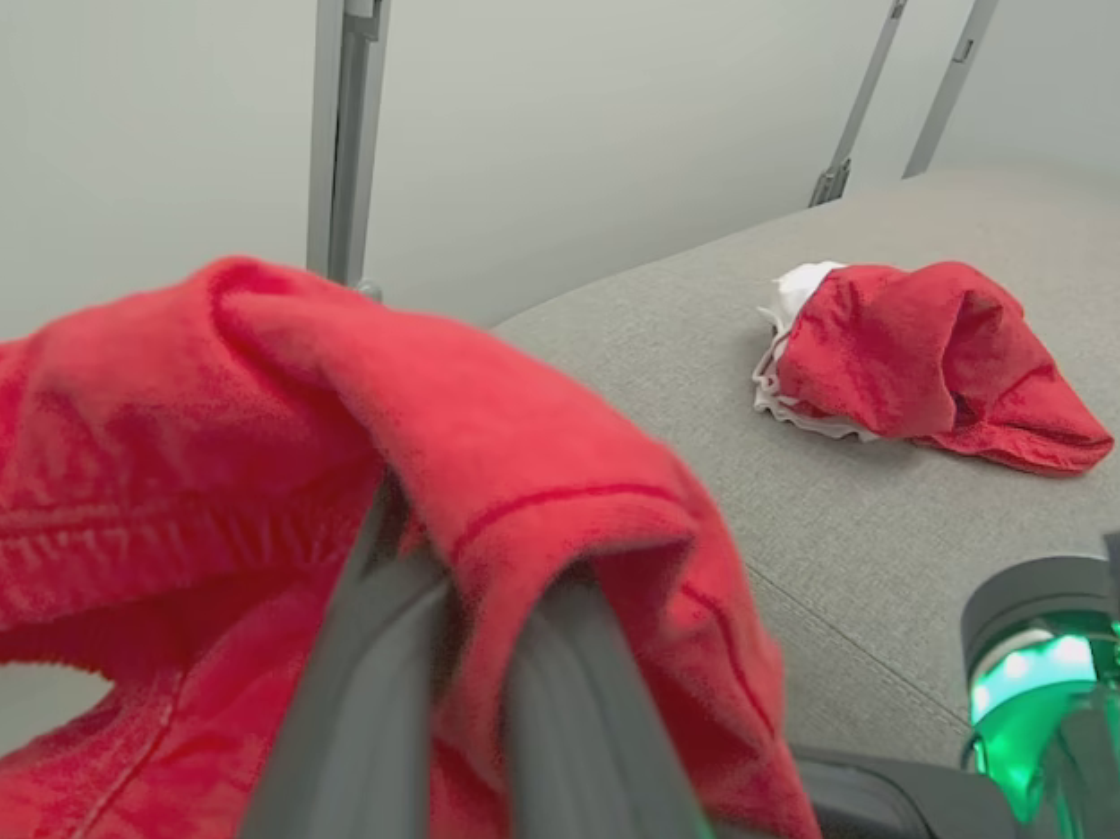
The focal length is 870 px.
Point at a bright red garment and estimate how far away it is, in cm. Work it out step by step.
Location: (913, 357)
Endpoints: (934, 445), (975, 269)
Apparent size = sqrt((975 - 934)**2 + (445 - 269)**2) = 181 px
Actual size ~ 9.5 cm
Depth = focal length * actual size / apparent size = 870 * 9.5 / 181 = 45.7 cm
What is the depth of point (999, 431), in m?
0.492
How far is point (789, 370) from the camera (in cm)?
48.3
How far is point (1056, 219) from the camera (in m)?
0.890
